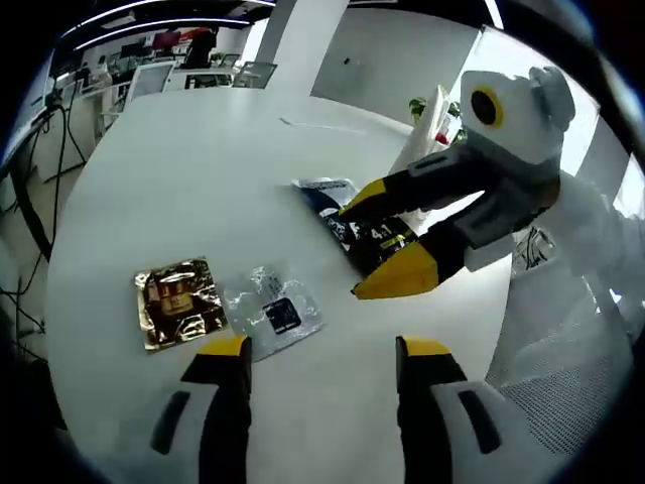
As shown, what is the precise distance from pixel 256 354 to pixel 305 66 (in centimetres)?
316.1

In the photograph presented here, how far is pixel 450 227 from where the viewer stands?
9.0 cm

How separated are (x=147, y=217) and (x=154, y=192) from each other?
0.143 ft

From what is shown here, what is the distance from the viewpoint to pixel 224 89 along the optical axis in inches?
26.05

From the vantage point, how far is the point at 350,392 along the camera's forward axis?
118mm

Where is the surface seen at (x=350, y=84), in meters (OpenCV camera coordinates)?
(0.362, -2.408, 2.579)

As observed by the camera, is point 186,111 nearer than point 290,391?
No

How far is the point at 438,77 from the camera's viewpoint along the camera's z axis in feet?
5.72

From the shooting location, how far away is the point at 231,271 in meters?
0.15

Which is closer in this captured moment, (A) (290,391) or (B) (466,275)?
(A) (290,391)

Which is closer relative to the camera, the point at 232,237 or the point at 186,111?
the point at 232,237

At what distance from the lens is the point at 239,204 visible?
208 millimetres

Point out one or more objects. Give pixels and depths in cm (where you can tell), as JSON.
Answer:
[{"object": "mesh chair", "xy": [564, 403]}, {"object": "white round table", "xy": [202, 172], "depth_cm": 22.5}, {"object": "tall white pouch", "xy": [431, 121], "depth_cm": 19.9}, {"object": "green plant", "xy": [418, 105], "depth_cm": 88.5}]

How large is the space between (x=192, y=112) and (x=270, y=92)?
55.1 cm

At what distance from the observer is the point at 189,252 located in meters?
0.15

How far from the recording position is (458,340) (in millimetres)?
173

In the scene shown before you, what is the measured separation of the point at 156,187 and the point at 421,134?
12.63 inches

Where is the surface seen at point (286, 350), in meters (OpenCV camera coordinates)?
(-0.027, 0.072, 0.127)
